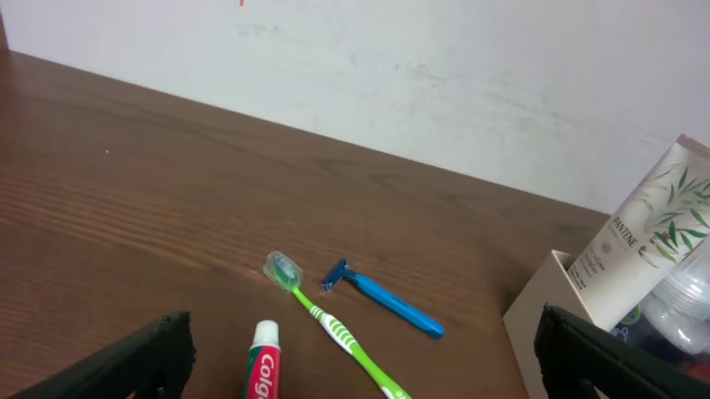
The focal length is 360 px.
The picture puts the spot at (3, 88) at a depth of 0.47 m.
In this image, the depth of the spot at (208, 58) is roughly 0.56 m.
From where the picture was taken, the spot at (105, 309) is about 0.26 m away.
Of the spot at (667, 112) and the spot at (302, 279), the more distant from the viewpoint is the spot at (667, 112).
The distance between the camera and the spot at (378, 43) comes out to 0.53 m.
